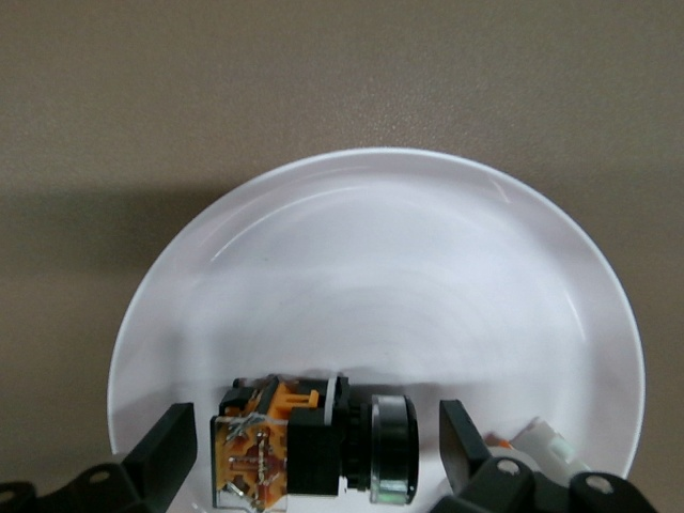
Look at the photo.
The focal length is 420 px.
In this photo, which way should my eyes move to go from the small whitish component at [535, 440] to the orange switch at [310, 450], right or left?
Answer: Left
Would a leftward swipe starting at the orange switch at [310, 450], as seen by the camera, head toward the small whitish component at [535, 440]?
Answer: No
